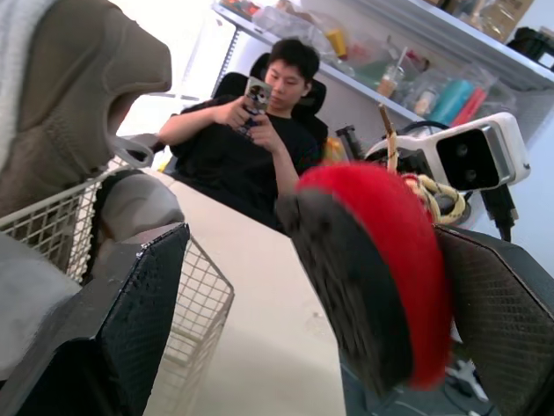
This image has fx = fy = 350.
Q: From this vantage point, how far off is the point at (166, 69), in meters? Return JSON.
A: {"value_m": 0.230}
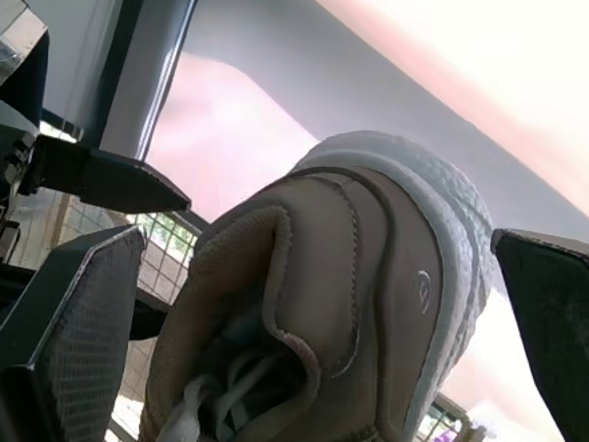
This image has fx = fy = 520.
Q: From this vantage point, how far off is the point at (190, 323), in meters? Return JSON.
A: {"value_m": 0.147}
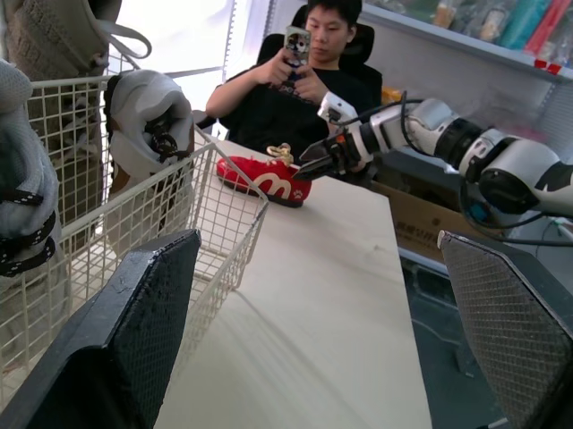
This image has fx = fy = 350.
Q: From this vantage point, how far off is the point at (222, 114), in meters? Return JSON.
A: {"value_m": 1.242}
